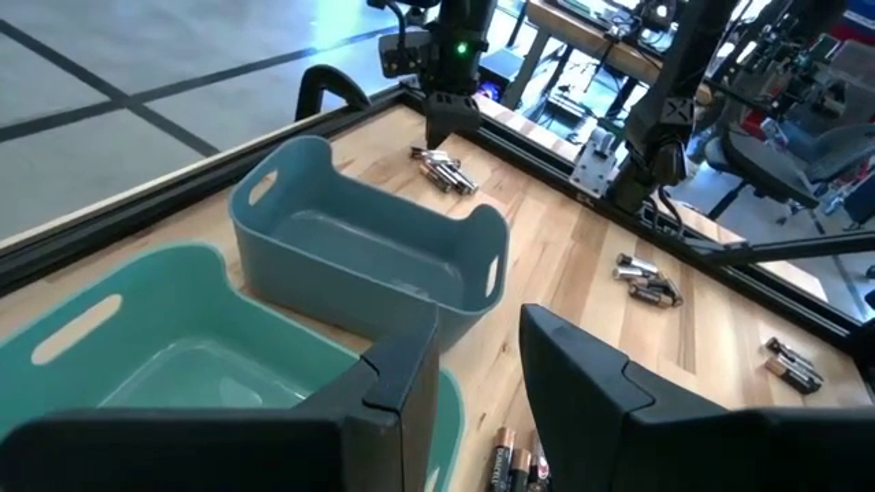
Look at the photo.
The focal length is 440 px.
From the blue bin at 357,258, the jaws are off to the right as seen in the photo.
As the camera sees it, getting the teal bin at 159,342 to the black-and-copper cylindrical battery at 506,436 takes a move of 23.1 cm right, 7.6 cm down and 3.5 cm forward.
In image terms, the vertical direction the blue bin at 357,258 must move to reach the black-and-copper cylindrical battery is down.
